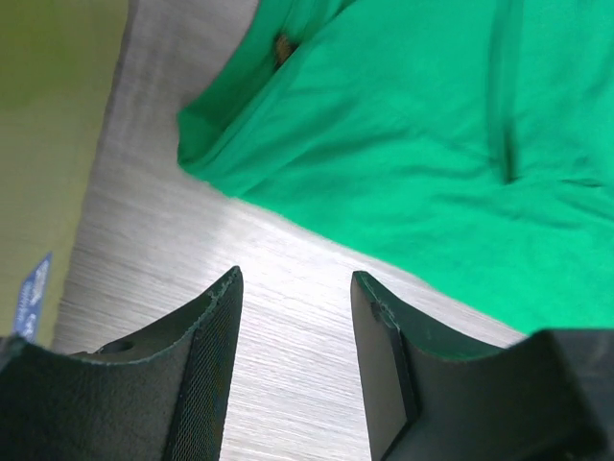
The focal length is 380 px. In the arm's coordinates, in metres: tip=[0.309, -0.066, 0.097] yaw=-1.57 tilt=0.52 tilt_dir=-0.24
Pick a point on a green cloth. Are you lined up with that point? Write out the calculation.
Green cloth: at (434, 134)
Going straight down, the gripper lands at: (280, 209)
Error right in the picture ~ 0.093 m
Error up in the picture ~ 0.044 m
Picture right, in the arm's axes = (cos(yaw), sin(yaw)) = (cos(-1.57), sin(-1.57)) = (0.001, -1.000)
Picture up, in the arm's axes = (-sin(yaw), cos(yaw)) = (1.000, 0.001)
Move = error right * picture right + error up * picture up = 0.093 * (0.001, -1.000) + 0.044 * (1.000, 0.001) = (0.044, -0.093) m
Goal = tip + move = (0.309, -0.066) + (0.044, -0.093) = (0.353, -0.159) m
Length of the move = sqrt(0.044**2 + (-0.093)**2) = 0.103 m
Lined up (within 0.02 m)? 0.103 >= 0.02, so no
